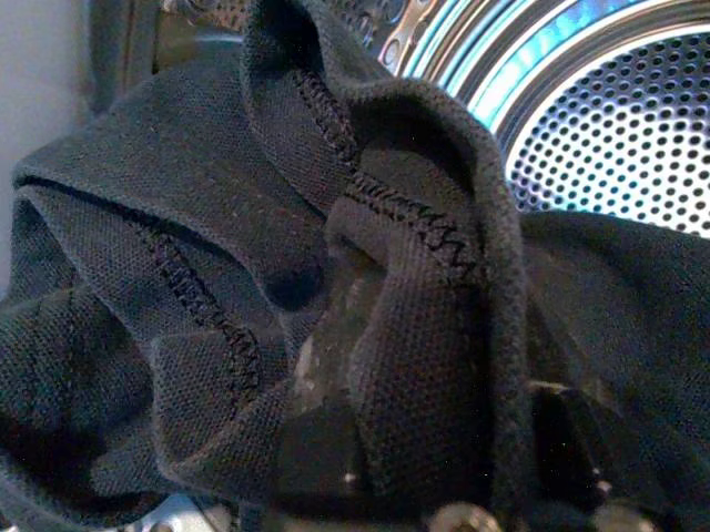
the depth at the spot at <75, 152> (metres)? The spot at <75, 152> sits about 0.089 metres away.
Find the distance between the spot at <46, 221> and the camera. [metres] I'd say 0.087 metres.
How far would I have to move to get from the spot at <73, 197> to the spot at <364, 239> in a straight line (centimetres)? 6.3 centimetres
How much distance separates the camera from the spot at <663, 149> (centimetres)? Looks like 45.0 centimetres.
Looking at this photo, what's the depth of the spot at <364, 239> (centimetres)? Close to 6.7 centimetres.
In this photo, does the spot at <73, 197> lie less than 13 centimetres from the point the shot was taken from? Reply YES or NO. YES
